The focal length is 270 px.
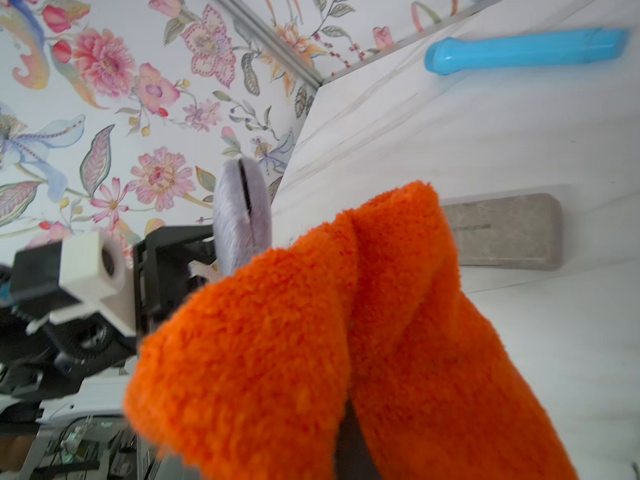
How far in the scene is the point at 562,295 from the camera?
263 mm

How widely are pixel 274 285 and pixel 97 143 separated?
766 millimetres

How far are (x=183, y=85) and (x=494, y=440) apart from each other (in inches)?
32.86

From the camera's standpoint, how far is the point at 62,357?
211 mm

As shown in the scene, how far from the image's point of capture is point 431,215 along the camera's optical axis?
93 millimetres

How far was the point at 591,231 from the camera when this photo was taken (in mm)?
262

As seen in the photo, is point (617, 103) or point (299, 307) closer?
point (299, 307)

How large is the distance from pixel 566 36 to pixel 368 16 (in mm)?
411

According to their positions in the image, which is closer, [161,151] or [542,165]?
[542,165]

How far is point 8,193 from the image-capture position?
1.715 feet

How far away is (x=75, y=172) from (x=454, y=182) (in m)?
0.775

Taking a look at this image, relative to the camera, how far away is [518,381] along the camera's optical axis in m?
0.098

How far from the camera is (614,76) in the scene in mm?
285

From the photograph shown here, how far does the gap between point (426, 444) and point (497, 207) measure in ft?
0.902

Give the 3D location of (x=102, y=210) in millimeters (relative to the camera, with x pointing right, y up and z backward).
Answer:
(-529, 68, -620)

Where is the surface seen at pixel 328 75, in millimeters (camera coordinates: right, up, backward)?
(24, 476, -817)

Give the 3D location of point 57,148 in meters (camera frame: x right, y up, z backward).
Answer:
(-0.581, 0.189, -0.553)

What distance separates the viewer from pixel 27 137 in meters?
0.523

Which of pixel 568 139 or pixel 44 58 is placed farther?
pixel 44 58

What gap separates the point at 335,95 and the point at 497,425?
2.506 feet

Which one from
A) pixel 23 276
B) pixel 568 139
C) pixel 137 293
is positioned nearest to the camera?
pixel 23 276

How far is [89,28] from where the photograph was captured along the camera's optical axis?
0.545 m

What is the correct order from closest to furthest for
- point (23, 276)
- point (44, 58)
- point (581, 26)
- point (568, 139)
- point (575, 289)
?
point (23, 276), point (575, 289), point (568, 139), point (581, 26), point (44, 58)
